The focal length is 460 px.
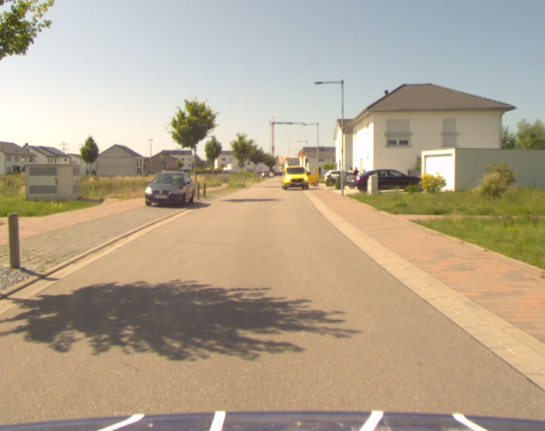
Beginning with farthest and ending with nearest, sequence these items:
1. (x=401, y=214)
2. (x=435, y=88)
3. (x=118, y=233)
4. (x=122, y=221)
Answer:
(x=435, y=88), (x=401, y=214), (x=122, y=221), (x=118, y=233)

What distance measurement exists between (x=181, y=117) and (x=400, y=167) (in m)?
18.2

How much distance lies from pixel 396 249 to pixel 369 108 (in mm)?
26485

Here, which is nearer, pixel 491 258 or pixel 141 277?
pixel 141 277

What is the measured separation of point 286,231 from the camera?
12.5m

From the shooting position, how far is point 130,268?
318 inches

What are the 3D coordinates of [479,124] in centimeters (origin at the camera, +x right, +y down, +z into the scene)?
(1458, -657, 3477)

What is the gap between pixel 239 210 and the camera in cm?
1869

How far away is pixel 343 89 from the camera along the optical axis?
2602cm

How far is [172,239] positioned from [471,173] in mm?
22351

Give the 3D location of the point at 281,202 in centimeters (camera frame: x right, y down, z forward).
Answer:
(33, -61, 2213)

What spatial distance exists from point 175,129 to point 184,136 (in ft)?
2.12

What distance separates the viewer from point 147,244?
10721mm

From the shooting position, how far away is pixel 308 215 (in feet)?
54.0

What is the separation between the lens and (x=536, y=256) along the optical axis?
8255 mm

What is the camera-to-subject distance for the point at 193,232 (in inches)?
500

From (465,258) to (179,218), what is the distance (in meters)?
10.3

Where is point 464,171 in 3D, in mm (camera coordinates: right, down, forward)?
(10979, -2621, 28430)

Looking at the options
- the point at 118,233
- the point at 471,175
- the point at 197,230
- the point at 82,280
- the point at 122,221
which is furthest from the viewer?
the point at 471,175

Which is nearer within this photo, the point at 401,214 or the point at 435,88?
the point at 401,214

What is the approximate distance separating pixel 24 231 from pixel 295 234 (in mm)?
7075

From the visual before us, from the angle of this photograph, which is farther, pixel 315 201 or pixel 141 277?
pixel 315 201

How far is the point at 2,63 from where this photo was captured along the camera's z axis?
607cm
